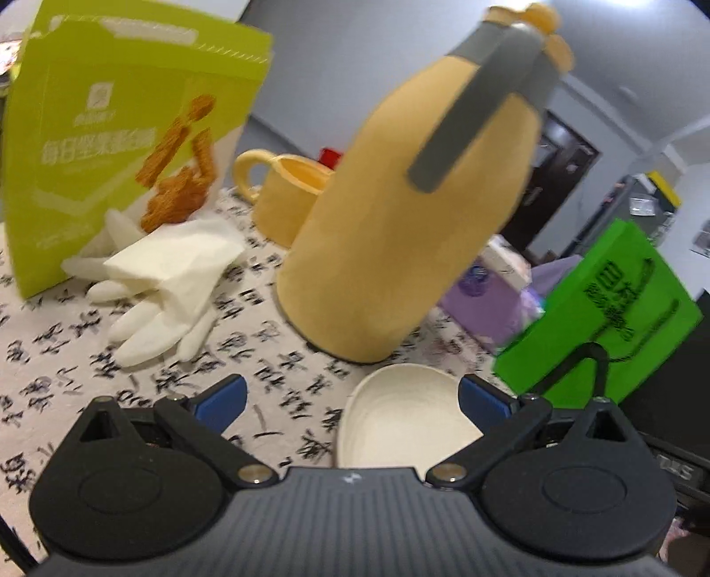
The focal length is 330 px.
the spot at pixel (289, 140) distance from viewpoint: 3012 mm
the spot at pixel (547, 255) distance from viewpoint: 3912 mm
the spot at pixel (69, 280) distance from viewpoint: 189 mm
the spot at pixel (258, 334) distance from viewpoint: 268 mm
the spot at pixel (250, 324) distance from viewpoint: 271 mm
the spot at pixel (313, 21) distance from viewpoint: 2498 mm
